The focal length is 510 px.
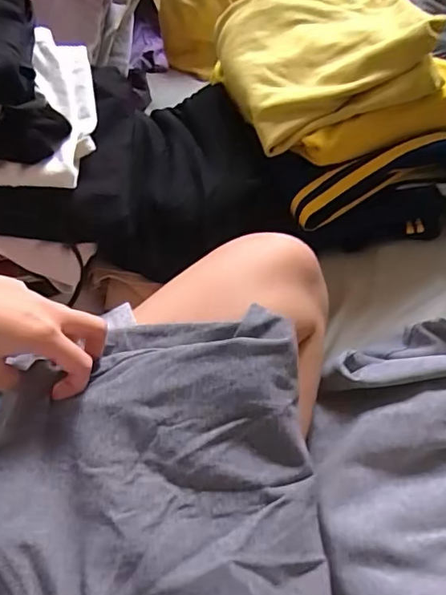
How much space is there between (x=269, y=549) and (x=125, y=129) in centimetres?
37.5

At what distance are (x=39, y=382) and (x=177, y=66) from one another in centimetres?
53.4

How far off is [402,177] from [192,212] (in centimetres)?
22.0

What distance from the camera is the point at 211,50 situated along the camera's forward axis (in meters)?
0.702

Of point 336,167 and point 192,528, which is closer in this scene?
point 192,528

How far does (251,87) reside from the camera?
1.672 ft

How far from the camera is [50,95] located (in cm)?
46.2

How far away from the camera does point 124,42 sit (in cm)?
57.4

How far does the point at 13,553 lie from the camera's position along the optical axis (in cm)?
29.2

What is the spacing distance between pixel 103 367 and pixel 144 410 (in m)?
0.050

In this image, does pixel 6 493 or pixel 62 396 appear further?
pixel 62 396

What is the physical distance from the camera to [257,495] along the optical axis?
0.332m

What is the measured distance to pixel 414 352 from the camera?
18.57 inches

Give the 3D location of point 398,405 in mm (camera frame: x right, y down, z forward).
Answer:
(153, 94, 443)

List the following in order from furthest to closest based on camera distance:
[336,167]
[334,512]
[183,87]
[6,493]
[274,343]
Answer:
[183,87] → [336,167] → [334,512] → [274,343] → [6,493]

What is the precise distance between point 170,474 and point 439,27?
0.457 m

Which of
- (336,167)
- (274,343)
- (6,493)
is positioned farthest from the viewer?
(336,167)

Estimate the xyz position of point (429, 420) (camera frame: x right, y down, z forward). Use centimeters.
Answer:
(17.4, 10.4, 42.8)

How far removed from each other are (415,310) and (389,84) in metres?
0.220

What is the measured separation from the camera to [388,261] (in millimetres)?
553

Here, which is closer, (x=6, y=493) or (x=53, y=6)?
(x=6, y=493)

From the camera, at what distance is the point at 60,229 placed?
0.445 metres

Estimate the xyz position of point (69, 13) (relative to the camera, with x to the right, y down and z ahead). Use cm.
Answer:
(-16.3, -30.1, 54.3)
